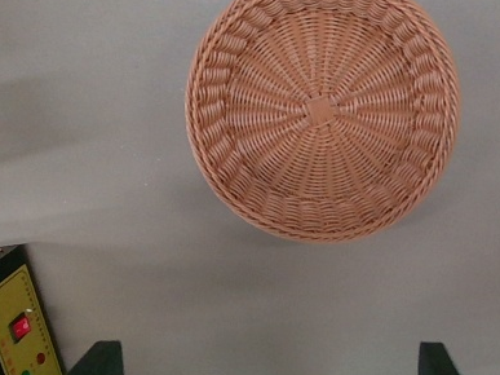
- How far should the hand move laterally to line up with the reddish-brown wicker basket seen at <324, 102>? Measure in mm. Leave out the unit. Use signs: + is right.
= 29
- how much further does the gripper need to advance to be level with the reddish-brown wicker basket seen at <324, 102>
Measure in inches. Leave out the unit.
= 16.9
